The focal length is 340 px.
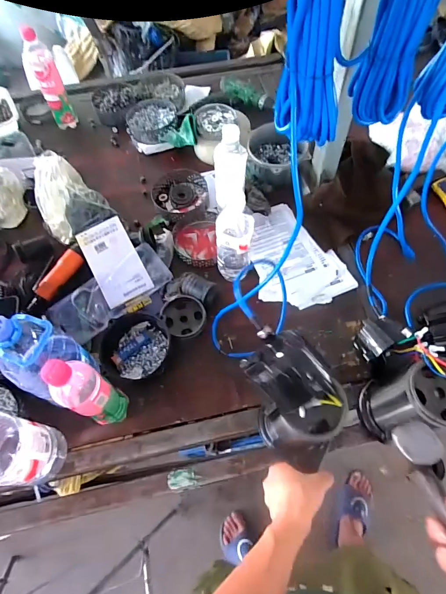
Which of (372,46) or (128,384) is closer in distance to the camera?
(372,46)

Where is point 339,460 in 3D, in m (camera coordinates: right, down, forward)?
(0.431, 0.604, 1.275)

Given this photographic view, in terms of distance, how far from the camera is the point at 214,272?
2.446 feet

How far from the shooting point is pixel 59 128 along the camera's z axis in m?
1.01

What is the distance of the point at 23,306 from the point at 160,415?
0.36 m

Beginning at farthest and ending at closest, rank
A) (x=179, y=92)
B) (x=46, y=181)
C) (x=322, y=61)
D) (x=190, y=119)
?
(x=179, y=92), (x=190, y=119), (x=46, y=181), (x=322, y=61)

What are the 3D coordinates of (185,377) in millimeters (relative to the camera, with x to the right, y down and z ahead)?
(-71, 151, 652)

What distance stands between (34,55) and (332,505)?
162.7 cm

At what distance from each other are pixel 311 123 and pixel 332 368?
0.43 meters

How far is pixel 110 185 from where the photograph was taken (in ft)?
2.90

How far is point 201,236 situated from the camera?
80.5 cm

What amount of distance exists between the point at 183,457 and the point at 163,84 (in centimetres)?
125.0

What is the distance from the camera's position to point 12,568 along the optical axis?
1.17 metres

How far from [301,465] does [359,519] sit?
2.718 ft

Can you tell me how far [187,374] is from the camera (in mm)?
654

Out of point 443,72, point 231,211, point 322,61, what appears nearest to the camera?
point 322,61

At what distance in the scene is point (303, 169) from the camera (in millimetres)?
856

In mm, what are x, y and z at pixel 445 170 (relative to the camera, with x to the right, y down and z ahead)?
(571, -325, 884)

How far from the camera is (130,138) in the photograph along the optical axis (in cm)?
96.6

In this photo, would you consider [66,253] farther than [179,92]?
No

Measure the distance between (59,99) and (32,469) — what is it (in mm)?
905

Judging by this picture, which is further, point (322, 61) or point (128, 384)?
point (128, 384)

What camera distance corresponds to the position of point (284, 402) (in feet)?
1.36
